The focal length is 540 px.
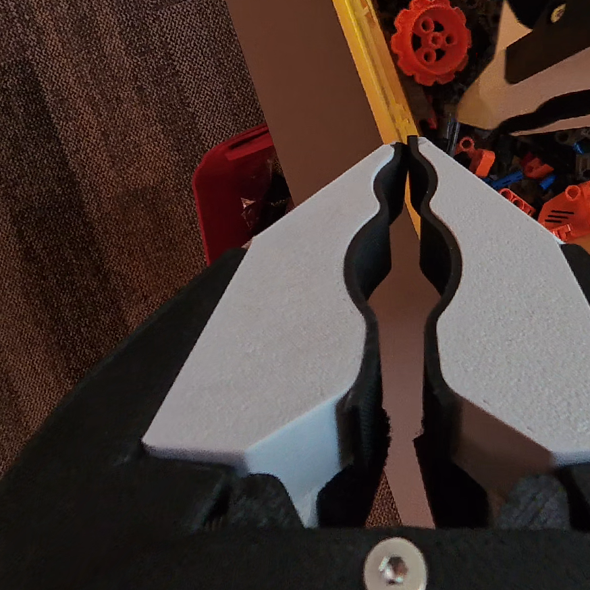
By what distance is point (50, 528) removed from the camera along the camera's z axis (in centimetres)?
7.0

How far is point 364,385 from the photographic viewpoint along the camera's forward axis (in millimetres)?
76

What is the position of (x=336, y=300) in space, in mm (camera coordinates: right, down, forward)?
(7, 0, 87)

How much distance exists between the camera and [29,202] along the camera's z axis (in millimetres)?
1128

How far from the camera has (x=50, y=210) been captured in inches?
44.18

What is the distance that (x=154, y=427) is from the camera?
76 millimetres

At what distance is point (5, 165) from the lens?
3.675ft

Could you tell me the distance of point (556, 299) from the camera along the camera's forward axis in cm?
7.9

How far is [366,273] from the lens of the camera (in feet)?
0.334

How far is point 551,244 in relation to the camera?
8.9 cm
